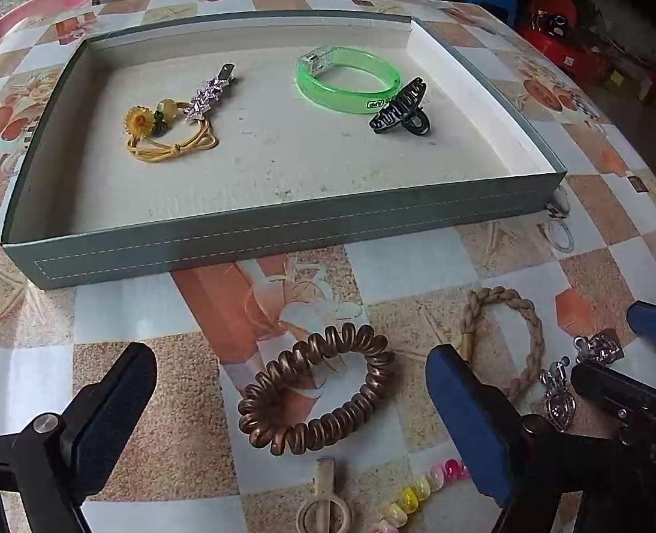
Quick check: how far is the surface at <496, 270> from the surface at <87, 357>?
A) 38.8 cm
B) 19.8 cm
B
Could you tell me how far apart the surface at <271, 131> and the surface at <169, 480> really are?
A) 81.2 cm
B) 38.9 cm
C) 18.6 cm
C
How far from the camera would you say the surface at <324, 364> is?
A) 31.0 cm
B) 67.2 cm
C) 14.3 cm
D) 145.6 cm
C
